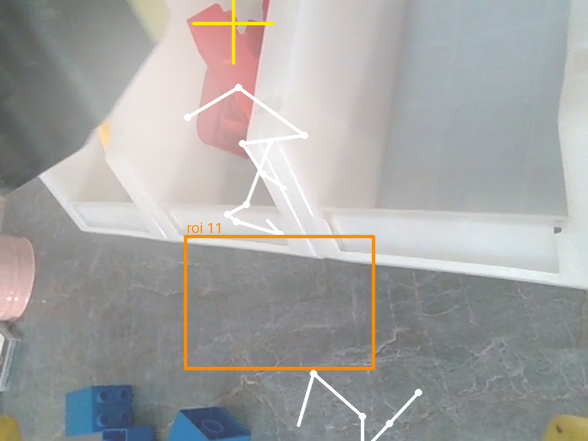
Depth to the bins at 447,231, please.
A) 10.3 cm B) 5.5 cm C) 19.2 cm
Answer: C) 19.2 cm
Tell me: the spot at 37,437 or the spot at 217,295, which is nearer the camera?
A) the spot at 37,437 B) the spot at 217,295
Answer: B) the spot at 217,295
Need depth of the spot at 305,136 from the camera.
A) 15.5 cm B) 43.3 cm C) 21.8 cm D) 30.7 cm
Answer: C) 21.8 cm
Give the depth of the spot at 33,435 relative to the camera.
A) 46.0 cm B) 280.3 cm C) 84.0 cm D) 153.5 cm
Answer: A) 46.0 cm
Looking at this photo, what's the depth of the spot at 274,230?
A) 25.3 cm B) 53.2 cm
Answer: A) 25.3 cm
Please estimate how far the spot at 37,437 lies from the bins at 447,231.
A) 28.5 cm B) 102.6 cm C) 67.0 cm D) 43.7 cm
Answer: D) 43.7 cm
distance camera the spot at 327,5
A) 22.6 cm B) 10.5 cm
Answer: A) 22.6 cm
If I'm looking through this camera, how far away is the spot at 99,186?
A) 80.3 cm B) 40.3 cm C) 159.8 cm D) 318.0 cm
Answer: B) 40.3 cm
